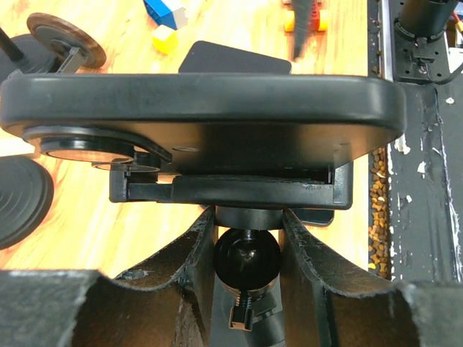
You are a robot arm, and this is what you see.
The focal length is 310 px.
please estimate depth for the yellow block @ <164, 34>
About 43.4cm.
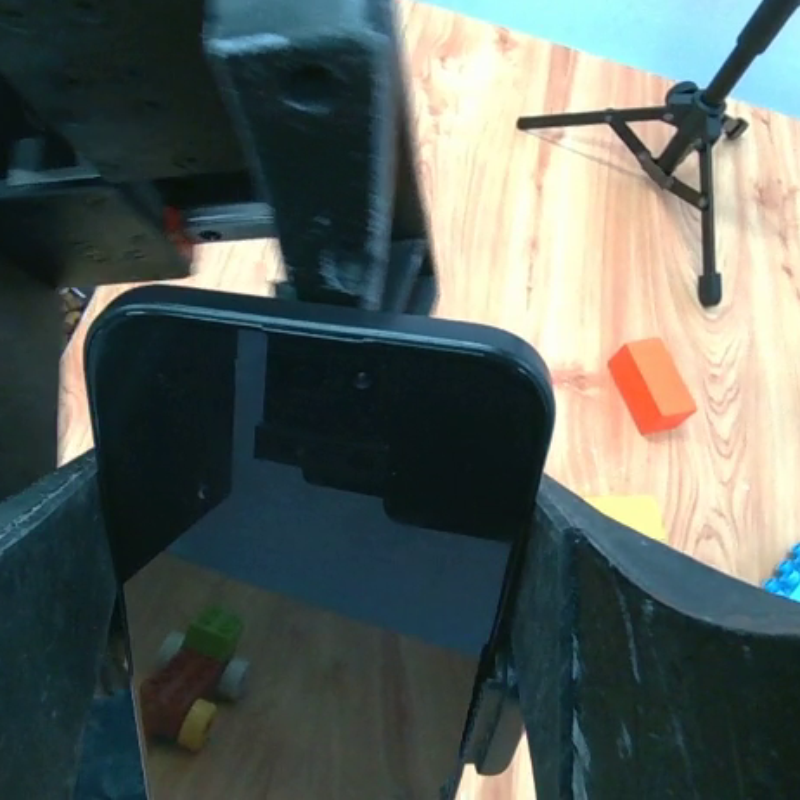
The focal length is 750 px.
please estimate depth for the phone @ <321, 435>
About 11.4cm.
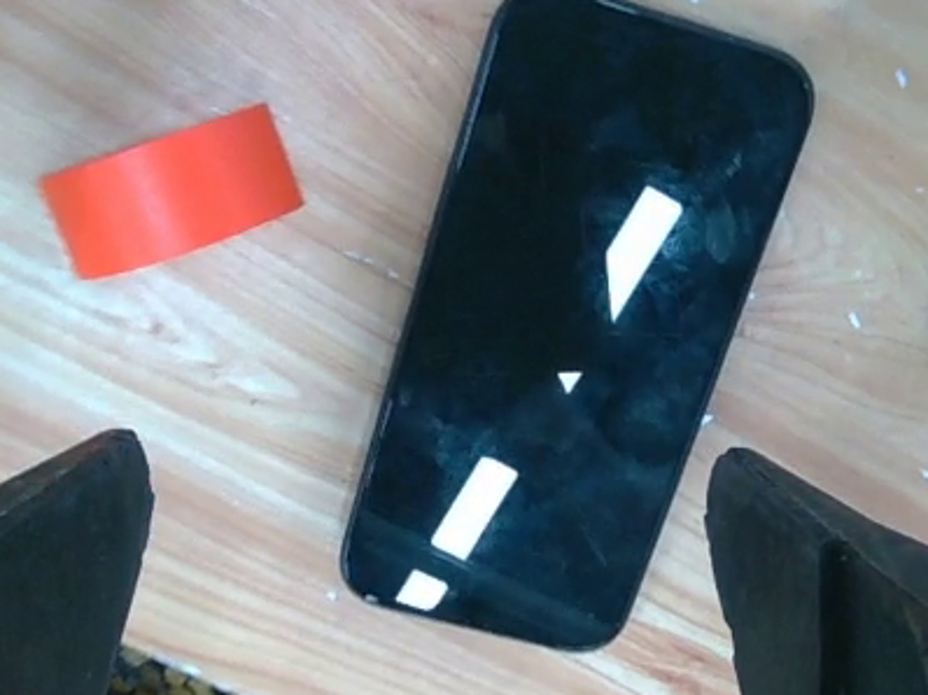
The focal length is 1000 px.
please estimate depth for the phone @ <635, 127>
About 21.1cm.
